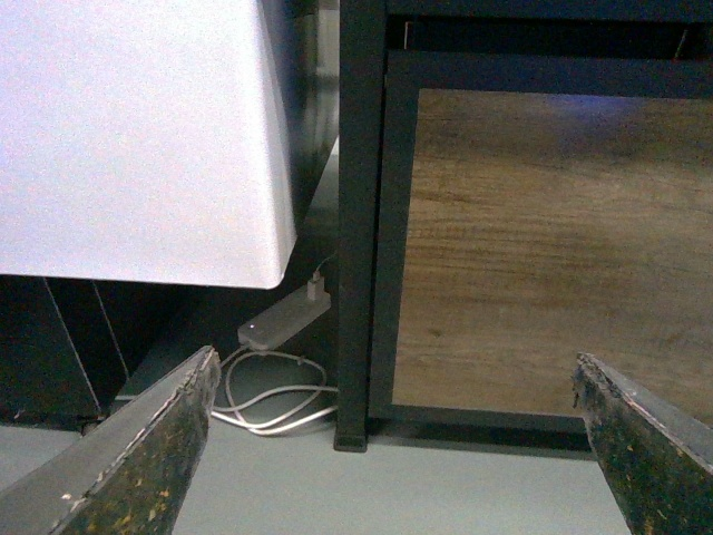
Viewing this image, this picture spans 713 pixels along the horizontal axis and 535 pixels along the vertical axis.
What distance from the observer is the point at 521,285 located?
45.0 centimetres

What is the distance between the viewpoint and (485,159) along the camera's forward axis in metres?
0.386

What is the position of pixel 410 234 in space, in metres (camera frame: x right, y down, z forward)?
(0.053, -0.036, 0.430)

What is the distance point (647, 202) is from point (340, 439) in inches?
19.96

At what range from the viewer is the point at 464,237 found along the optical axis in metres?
0.427

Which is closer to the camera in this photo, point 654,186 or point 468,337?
point 654,186

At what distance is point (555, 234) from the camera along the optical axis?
0.417m

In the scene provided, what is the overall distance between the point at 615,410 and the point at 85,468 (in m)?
0.091

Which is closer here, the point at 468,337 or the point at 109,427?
the point at 109,427

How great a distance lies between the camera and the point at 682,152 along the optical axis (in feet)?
1.216

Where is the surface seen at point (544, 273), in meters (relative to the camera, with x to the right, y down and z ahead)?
(0.187, 0.001, 0.440)

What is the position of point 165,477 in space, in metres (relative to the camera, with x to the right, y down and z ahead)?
(-0.034, 0.036, 0.078)

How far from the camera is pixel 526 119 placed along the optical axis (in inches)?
14.44

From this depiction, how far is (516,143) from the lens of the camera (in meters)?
0.377

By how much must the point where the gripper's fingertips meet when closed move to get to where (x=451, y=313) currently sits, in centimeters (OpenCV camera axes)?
(9.4, 2.3, 37.8)

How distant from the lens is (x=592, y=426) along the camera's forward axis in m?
0.092

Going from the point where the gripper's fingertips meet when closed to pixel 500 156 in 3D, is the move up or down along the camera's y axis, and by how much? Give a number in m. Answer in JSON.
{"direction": "up", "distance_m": 0.121}

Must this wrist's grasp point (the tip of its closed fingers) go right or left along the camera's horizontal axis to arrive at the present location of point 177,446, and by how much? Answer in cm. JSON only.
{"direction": "left", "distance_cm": 4.2}

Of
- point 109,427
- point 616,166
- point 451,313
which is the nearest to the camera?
point 109,427

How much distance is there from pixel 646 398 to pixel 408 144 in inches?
13.02

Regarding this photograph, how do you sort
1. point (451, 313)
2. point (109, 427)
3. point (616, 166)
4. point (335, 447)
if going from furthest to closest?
1. point (335, 447)
2. point (451, 313)
3. point (616, 166)
4. point (109, 427)

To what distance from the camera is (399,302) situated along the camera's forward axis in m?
0.479

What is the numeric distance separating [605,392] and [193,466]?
84mm

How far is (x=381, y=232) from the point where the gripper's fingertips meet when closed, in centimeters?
33.6

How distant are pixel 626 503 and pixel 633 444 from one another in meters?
0.012

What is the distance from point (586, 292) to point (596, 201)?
0.329 ft

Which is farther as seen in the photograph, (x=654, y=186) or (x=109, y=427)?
(x=654, y=186)
